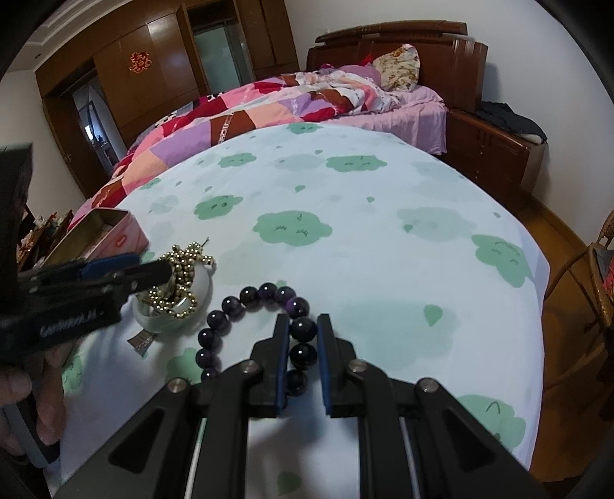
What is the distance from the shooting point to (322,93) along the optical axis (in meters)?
0.920

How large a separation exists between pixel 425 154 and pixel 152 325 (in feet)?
1.091

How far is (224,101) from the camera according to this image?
928 millimetres

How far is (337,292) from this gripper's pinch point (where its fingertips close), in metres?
0.033

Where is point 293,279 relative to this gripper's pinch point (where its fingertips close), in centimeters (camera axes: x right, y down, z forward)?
(-0.5, -2.4, 3.3)

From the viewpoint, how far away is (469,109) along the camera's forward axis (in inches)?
32.61

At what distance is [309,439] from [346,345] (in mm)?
53

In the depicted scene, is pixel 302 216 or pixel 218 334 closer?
pixel 218 334

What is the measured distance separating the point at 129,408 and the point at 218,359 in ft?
0.282

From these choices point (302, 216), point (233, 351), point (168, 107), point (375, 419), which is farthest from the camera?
point (168, 107)

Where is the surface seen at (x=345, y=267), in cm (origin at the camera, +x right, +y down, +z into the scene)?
(3.1, 0.4, 15.9)

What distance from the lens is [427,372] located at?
0.097 metres

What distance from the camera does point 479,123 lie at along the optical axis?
2.513 feet

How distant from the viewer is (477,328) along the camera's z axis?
10.1 centimetres

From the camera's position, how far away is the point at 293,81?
1119mm

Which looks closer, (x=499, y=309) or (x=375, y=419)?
(x=375, y=419)

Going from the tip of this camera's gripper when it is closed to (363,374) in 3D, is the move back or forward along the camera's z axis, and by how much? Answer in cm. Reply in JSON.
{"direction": "back", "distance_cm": 5.7}

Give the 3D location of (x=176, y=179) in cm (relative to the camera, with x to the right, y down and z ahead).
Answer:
(-21.1, -14.2, 34.7)

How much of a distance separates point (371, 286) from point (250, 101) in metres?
1.108

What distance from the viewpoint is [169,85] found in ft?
6.628

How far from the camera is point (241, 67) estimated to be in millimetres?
2541

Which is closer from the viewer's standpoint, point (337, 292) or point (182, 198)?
point (337, 292)

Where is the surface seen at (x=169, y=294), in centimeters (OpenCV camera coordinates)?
(-9.6, 2.4, 15.4)

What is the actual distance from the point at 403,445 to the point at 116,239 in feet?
0.932

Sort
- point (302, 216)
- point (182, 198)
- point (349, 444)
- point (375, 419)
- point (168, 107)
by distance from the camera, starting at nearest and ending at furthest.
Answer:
point (375, 419)
point (349, 444)
point (302, 216)
point (182, 198)
point (168, 107)

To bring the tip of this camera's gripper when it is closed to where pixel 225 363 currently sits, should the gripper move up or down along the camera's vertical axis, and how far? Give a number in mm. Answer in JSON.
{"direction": "down", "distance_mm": 25}

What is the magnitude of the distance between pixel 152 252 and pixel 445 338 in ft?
0.909
